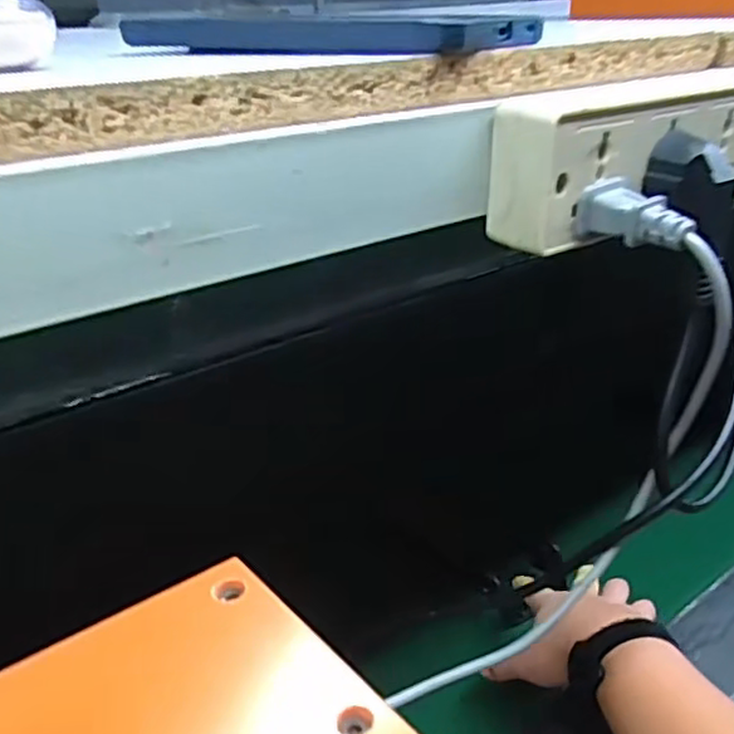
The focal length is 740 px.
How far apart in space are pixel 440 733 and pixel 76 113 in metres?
0.496

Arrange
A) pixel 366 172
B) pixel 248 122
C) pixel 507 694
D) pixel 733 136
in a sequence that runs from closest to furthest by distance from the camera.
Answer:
pixel 248 122 < pixel 366 172 < pixel 733 136 < pixel 507 694

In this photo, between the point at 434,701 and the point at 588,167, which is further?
the point at 434,701

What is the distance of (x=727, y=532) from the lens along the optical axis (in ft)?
2.375

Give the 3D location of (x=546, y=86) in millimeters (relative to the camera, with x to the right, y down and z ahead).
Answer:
(73, -109, 310)

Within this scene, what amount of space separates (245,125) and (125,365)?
3.382 feet

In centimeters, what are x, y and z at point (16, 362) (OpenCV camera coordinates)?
(-49.9, 0.2, 112.5)

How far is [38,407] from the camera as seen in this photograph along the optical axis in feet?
3.739

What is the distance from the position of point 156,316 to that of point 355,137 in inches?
40.27

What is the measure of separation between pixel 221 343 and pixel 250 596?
3.670 feet

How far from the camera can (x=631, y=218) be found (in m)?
0.277

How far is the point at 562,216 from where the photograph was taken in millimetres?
285

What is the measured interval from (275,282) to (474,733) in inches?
35.47

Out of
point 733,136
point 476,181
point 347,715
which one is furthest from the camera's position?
point 733,136

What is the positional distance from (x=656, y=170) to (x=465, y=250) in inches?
43.61

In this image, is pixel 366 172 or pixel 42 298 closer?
pixel 42 298

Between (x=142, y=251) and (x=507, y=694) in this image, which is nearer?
(x=142, y=251)

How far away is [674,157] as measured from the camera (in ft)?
0.987

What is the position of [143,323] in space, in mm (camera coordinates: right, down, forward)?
(-345, -60, 1221)

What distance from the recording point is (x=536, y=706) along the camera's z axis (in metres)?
0.545

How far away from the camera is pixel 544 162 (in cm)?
27.2

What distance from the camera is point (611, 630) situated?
0.444m

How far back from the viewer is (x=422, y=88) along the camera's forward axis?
274mm
